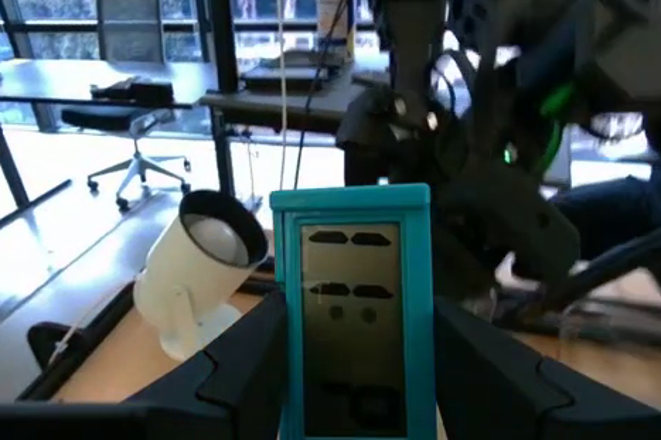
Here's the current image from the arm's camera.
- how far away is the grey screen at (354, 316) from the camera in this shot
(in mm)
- About 100 mm
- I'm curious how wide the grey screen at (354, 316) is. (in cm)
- About 2.2 cm
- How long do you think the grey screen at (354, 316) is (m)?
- About 0.046 m
